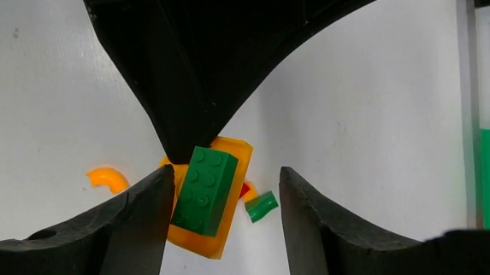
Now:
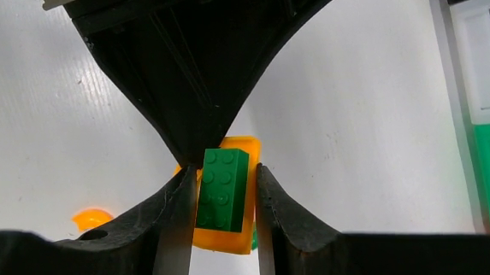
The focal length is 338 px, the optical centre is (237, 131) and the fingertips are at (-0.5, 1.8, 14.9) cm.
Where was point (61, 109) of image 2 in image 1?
[86, 69]
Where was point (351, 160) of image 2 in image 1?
[355, 153]
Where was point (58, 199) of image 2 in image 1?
[74, 154]
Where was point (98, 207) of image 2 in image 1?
[112, 167]
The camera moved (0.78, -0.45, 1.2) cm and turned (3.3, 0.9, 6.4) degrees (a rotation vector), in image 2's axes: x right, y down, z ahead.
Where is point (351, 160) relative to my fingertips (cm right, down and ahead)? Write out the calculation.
Same point in image 1: (355, 153)
Lens distortion: small
Without the rotation = (355, 153) rotated by (-3.3, -0.9, -6.4) degrees = (352, 159)
Disparity in x = 352 - 351 = 1 px, too small to triangulate
Depth by eye: about 35.2 cm
Right of the camera = (x - centre x) * depth / focal length = (351 - 237) * 35.2 / 338 = 11.9 cm
Down from the camera = (y - centre y) * depth / focal length = (160 - 131) * 35.2 / 338 = 3.0 cm
Offset = (right, down, depth) - fingertips = (11.9, 3.0, 35.2) - (-0.5, 1.8, 14.9) = (12.4, 1.2, 20.3) cm
If I closed now, would that point be between the fingertips? no
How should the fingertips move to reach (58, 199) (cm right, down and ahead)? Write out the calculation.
Same point in image 1: (74, 154)
Lens distortion: small, but the shift is too small to rely on once the turn is undone
Depth by eye: about 32.2 cm
Right of the camera: about -17.3 cm
Down from the camera: about 6.6 cm
Offset = (right, down, depth) - fingertips = (-17.3, 6.6, 32.2) - (-0.5, 1.8, 14.9) = (-16.8, 4.8, 17.3) cm
If I closed now, would that point be between the fingertips? no
